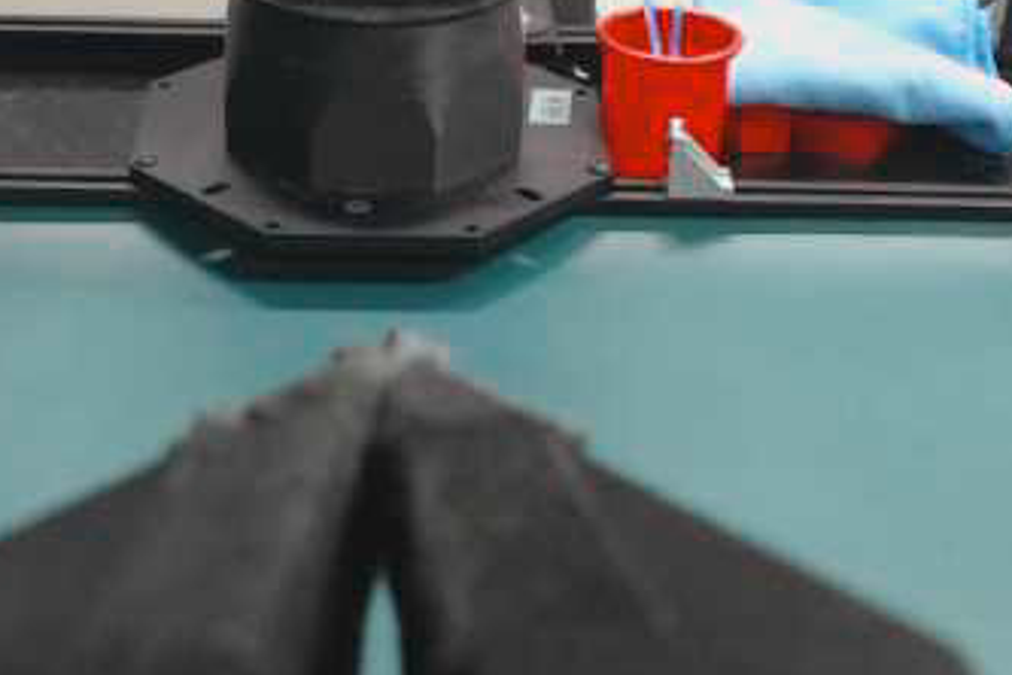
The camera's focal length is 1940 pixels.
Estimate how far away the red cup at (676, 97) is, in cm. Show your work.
Actual size ~ 4.9 cm
Edge pixels: (600, 97), (727, 97)
Size in pixels = 727 - 600 = 127 px
Distance from the camera = focal length * actual size / size in pixels = 1940 * 4.9 / 127 = 74.9 cm
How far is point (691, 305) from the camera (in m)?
0.681
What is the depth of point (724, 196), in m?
0.731
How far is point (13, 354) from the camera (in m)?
0.638
